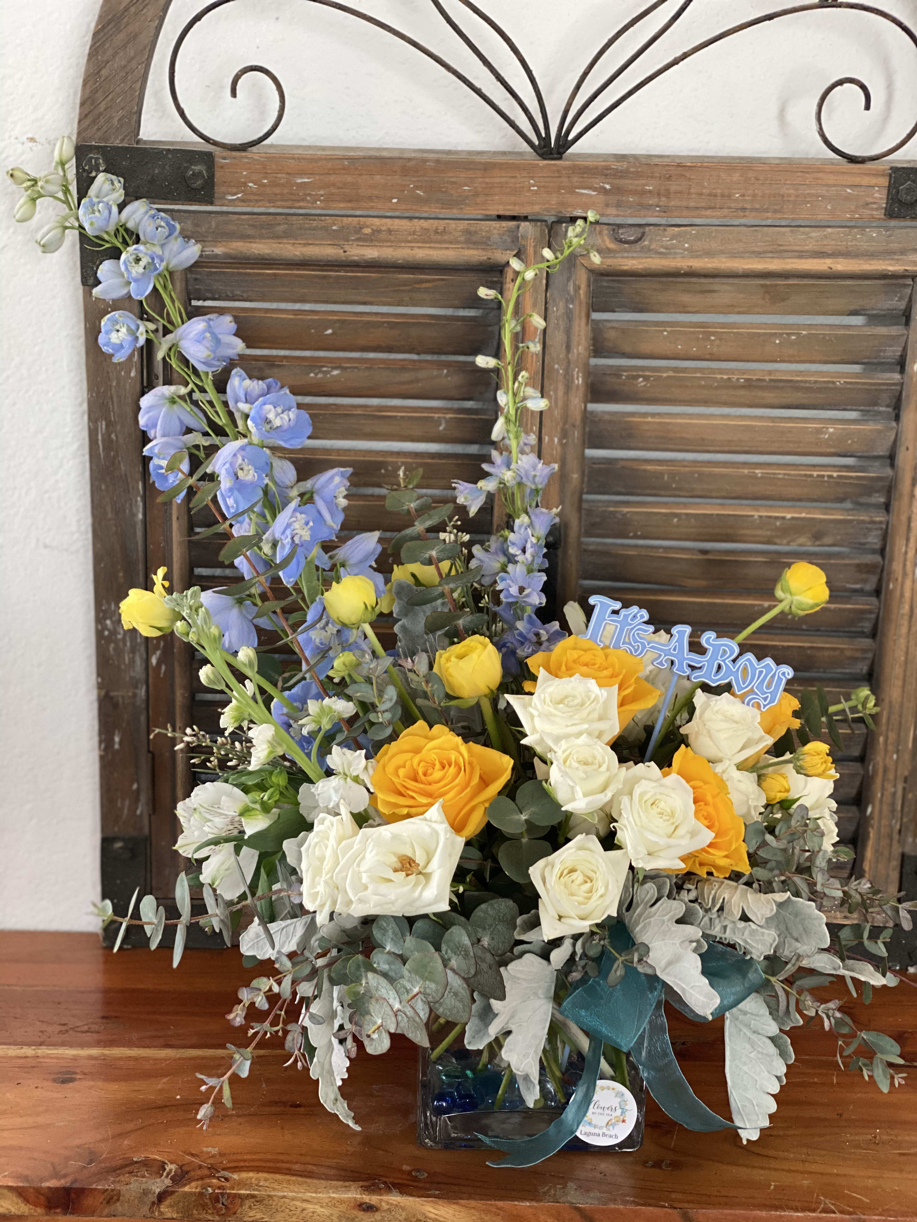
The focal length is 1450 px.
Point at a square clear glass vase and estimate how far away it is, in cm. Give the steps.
Position in the image: (505, 1109)
Endpoints: (417, 1099), (642, 1106)
Size in the image = √((642 − 417)² + (1106 − 1099)²) = 225 px
Physical size ≈ 12.9 cm
Depth = focal length × physical size ÷ size in the image = 1450 × 12.9 ÷ 225 = 83.1 cm
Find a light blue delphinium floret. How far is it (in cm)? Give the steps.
Position in the image: (208, 341)
Endpoints: (165, 338), (243, 344)
Size in the image = √((243 − 165)² + (344 − 338)²) = 78 px
Physical size ≈ 4.8 cm
Depth = focal length × physical size ÷ size in the image = 1450 × 4.8 ÷ 78 = 89.2 cm
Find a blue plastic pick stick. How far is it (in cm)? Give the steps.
Position in the image: (660, 717)
Endpoints: (646, 762), (676, 671)
Size in the image = √((676 − 646)² + (762 − 671)²) = 96 px
Physical size ≈ 5.4 cm
Depth = focal length × physical size ÷ size in the image = 1450 × 5.4 ÷ 96 = 81.6 cm
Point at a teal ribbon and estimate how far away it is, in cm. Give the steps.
Position in the image: (637, 1038)
Endpoints: (490, 1165), (730, 947)
Size in the image = √((730 − 490)² + (1165 − 947)²) = 324 px
Physical size ≈ 17.0 cm
Depth = focal length × physical size ÷ size in the image = 1450 × 17.0 ÷ 324 = 76.1 cm
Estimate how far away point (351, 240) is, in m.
0.96
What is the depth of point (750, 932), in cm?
76.3
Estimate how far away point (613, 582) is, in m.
1.01
